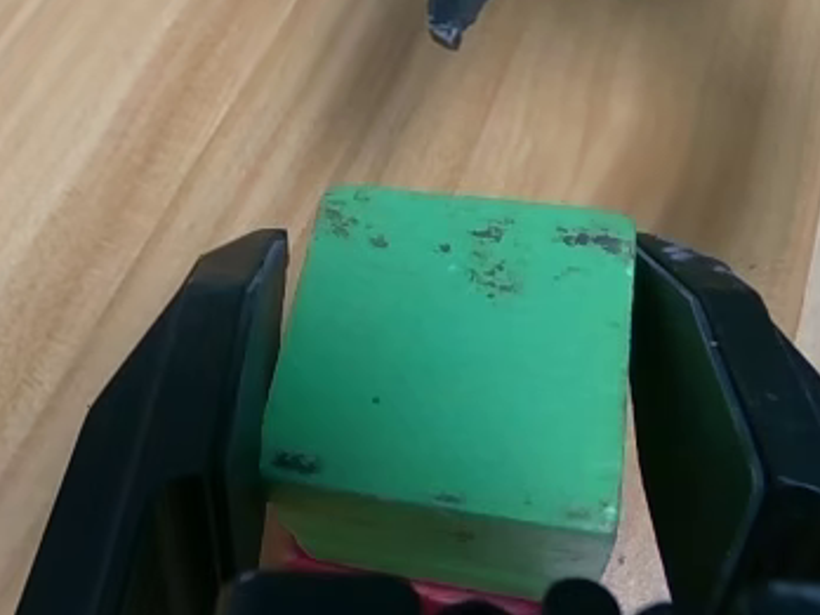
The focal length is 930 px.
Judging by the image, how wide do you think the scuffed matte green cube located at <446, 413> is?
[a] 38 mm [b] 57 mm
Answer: [a]
